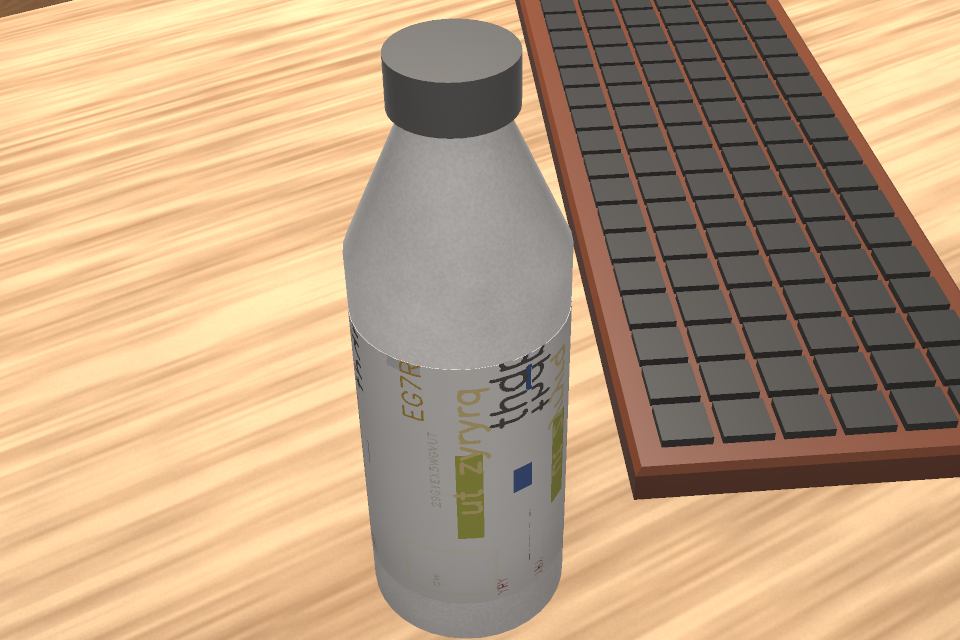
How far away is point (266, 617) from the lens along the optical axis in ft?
1.163

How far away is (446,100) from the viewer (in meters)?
0.258

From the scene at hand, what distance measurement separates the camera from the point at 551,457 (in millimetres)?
321

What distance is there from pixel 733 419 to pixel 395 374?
5.45 inches

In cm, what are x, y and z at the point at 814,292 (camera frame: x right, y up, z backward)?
(11.6, 1.0, -44.0)

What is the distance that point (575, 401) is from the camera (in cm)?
42.3

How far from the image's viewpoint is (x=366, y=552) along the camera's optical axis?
0.373 metres

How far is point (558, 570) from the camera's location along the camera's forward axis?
1.173ft

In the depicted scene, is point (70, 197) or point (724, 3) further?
point (724, 3)

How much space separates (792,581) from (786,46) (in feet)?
1.010

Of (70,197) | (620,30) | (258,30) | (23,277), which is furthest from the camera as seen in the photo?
(258,30)

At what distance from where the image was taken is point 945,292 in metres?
0.444

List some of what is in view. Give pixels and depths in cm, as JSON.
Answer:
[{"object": "keyboard", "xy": [742, 254], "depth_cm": 46.1}]

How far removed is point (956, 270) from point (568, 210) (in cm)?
14.9

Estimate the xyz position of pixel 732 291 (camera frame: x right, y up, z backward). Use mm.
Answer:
(88, 10, -441)

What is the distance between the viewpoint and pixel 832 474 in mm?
385

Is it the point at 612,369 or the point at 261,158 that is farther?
the point at 261,158

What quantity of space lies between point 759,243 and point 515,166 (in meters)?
0.216
